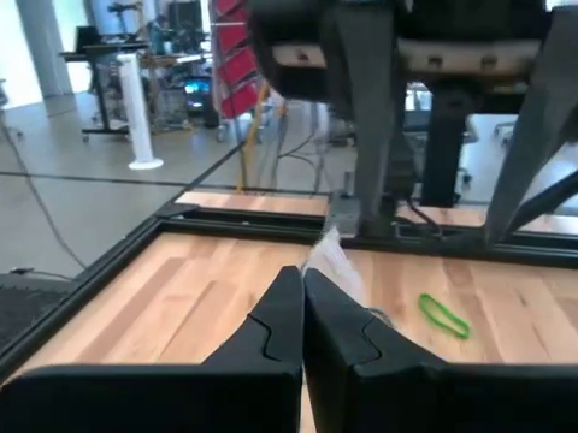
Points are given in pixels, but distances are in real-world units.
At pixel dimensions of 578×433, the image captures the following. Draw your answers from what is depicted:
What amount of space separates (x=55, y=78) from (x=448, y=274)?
578.9 cm

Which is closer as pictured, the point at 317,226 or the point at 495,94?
the point at 495,94

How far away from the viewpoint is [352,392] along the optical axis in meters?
0.061

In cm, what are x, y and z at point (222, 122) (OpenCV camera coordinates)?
(-71.9, -101.0, 414.7)

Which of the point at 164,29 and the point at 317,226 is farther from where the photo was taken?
the point at 164,29

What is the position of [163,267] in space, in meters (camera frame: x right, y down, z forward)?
(-0.190, 0.077, 0.577)

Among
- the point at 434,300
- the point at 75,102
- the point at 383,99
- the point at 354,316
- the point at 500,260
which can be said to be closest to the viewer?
the point at 354,316

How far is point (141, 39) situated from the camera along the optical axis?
3949mm

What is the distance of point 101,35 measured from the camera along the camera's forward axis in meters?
3.774

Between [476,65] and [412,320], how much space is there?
36.0 cm

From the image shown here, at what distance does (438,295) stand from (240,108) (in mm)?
3640

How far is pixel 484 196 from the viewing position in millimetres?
2707

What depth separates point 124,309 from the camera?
1.594 ft

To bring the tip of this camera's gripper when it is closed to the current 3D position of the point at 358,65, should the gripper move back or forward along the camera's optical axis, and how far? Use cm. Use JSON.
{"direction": "forward", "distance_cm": 4.7}

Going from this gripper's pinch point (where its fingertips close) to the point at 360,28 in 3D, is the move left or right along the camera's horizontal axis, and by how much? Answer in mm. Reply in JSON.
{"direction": "right", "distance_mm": 25}

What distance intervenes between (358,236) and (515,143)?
496 mm

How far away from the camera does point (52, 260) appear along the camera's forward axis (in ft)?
6.655

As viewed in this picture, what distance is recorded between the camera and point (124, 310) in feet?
1.593

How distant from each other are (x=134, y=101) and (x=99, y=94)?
119.4 cm

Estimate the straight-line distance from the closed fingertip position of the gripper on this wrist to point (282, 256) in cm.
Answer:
49.5

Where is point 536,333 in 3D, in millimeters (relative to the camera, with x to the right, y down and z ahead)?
(275, 131, 447)

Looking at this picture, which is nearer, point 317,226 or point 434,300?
point 434,300

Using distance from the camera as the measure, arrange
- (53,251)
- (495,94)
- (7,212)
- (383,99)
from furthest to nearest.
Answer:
(7,212) → (53,251) → (495,94) → (383,99)

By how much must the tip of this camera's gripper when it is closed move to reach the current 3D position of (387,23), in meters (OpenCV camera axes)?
(0.034, -0.094, 0.042)

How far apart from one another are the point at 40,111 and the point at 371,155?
602.9 cm

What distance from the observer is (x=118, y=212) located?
257.7 centimetres

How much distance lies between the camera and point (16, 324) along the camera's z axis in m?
0.681
